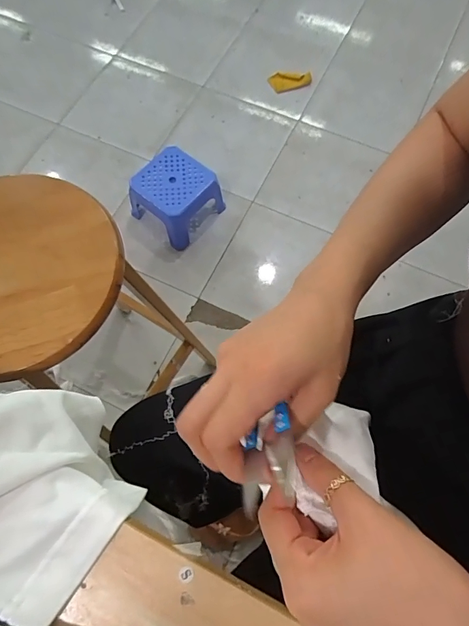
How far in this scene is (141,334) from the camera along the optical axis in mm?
1194

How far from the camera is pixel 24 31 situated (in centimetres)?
166.4

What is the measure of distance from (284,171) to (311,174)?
9.2 cm

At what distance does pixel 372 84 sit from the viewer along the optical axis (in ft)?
5.035

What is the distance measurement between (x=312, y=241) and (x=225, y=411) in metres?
1.164

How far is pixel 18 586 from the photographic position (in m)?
0.279

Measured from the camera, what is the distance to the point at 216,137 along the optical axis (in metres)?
1.489

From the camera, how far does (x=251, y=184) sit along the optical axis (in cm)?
138.3

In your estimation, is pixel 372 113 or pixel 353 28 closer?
pixel 372 113

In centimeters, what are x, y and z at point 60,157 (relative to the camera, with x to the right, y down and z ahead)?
(-63.1, -56.3, 146.1)

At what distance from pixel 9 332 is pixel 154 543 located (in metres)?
0.304

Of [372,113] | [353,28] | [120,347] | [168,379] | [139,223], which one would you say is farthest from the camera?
[353,28]

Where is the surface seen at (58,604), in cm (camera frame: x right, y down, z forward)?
(-12.8, 21.2, 28.1)

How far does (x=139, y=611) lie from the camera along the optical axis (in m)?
0.286

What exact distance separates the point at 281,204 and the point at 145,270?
51.2cm

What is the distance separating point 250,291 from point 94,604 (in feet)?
3.388

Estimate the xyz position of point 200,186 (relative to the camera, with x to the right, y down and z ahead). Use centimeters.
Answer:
(-10.3, -38.2, 121.6)

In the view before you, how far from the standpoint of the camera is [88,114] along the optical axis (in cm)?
150.7

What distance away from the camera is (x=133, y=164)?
1469mm

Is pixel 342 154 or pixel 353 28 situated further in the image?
pixel 353 28

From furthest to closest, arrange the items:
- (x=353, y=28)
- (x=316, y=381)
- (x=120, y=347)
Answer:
1. (x=353, y=28)
2. (x=120, y=347)
3. (x=316, y=381)

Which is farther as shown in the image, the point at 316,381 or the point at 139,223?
the point at 139,223

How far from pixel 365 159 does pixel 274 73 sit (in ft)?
1.724
